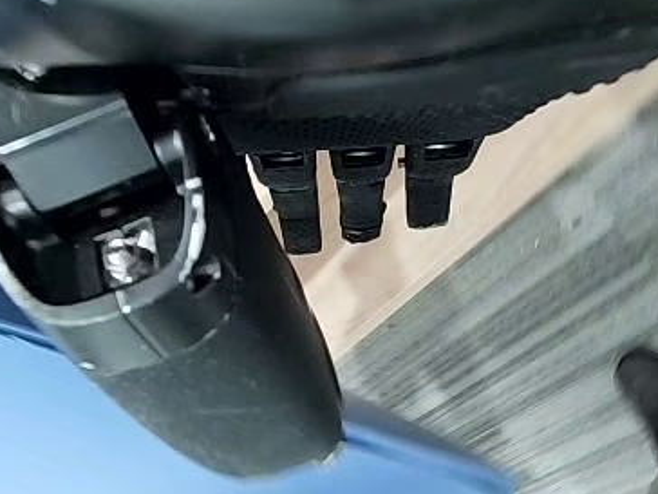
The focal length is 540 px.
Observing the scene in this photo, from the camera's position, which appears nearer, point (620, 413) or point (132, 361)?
point (132, 361)

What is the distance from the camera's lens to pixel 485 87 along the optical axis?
0.063 metres

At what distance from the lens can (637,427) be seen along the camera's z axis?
65.2 cm

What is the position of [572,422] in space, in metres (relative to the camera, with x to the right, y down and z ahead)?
(0.309, 0.224, 0.695)

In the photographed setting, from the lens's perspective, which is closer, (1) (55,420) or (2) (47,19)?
(2) (47,19)

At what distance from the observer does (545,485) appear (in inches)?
28.18

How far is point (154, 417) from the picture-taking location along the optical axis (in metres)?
0.072

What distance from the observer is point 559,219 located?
0.700 m

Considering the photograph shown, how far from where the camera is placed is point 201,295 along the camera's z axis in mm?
60

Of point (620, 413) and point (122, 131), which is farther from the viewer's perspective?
point (620, 413)

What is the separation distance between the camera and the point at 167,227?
6.0 centimetres

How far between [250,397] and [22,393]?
10.4 centimetres

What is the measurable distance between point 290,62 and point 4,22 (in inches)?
0.99

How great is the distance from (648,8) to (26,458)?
0.575 feet

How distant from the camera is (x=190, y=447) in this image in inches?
3.11

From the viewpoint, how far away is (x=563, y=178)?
2.272 ft

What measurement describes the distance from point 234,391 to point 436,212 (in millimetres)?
93

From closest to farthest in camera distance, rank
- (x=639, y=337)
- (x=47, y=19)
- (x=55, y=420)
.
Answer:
(x=47, y=19)
(x=55, y=420)
(x=639, y=337)

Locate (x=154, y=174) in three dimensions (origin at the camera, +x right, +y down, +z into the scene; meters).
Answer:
(-0.019, -0.008, 0.058)

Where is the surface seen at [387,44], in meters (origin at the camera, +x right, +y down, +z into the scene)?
(0.005, -0.018, 0.052)

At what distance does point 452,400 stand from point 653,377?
0.256 metres

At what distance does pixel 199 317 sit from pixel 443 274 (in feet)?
2.460

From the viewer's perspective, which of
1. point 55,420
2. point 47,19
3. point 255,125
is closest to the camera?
point 47,19
